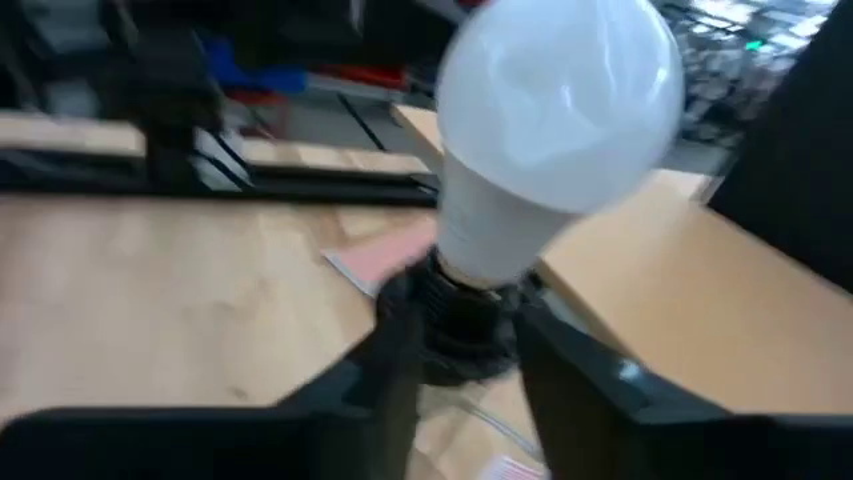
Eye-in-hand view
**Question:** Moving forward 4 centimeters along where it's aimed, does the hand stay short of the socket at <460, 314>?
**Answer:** No

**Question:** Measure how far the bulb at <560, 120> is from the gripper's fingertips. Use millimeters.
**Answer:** 51 millimeters

